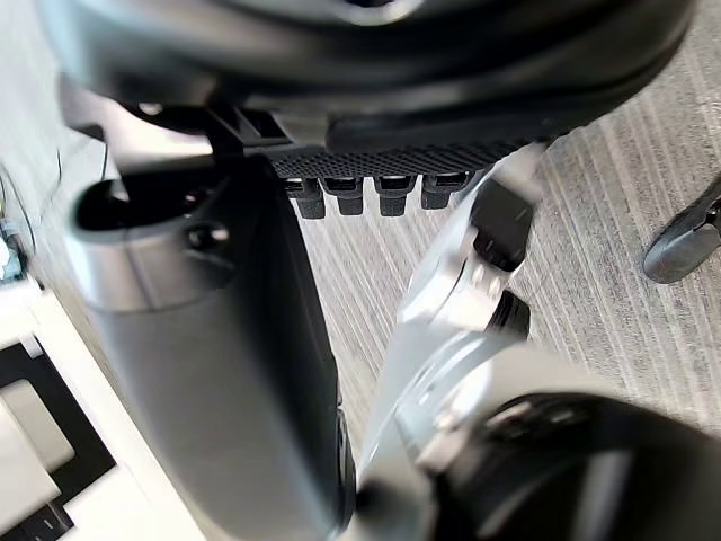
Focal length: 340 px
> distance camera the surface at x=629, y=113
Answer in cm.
50.9 cm
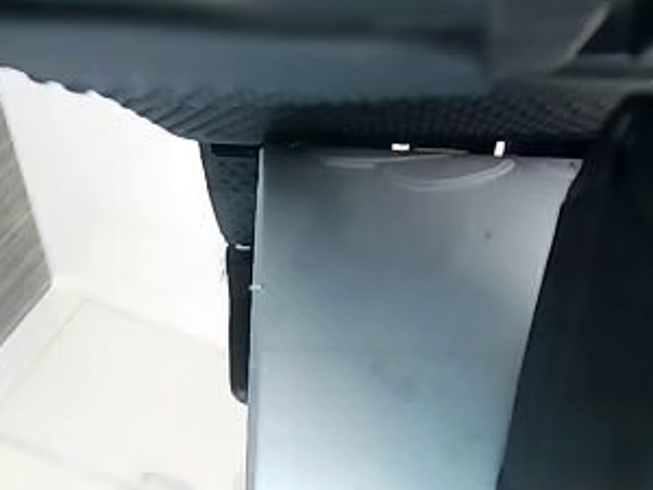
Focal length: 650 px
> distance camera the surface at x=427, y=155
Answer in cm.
8.4 cm
